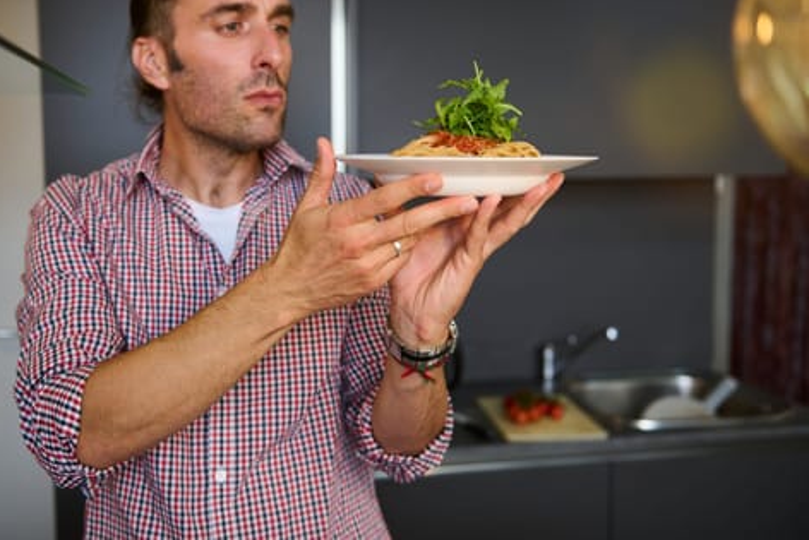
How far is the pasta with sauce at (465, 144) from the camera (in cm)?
91.1
